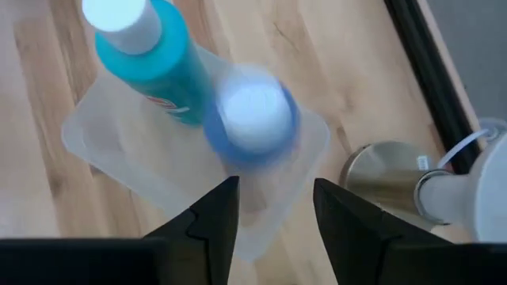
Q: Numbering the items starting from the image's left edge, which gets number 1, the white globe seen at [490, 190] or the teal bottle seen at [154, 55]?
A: The teal bottle
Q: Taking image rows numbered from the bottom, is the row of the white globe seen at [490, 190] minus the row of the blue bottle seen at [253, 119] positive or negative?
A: Negative
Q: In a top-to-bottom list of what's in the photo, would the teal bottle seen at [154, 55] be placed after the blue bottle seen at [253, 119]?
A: No
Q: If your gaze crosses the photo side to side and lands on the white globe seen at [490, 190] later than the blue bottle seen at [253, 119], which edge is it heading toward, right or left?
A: Right
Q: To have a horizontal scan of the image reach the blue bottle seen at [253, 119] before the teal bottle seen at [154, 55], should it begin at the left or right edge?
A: Right
